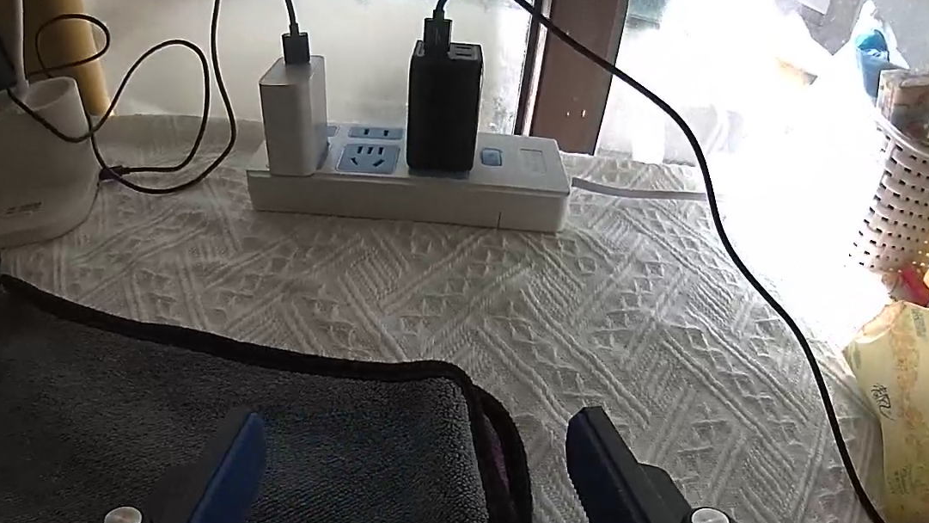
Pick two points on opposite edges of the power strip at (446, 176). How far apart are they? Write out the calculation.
Physical size ≈ 18.7 cm
Edge pixels: (250, 162), (569, 186)
Size in pixels = √((569 − 250)² + (186 − 162)²) = 320 px
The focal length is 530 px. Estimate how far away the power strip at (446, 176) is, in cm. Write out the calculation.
Depth = focal length × physical size ÷ size in pixels = 530 × 18.7 ÷ 320 = 31.0 cm
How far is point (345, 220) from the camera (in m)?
0.299
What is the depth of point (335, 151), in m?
0.306
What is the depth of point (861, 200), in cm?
25.0
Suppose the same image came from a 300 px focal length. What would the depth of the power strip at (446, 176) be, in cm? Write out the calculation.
Depth = focal length × physical size ÷ size in pixels = 300 × 18.7 ÷ 320 = 17.5 cm
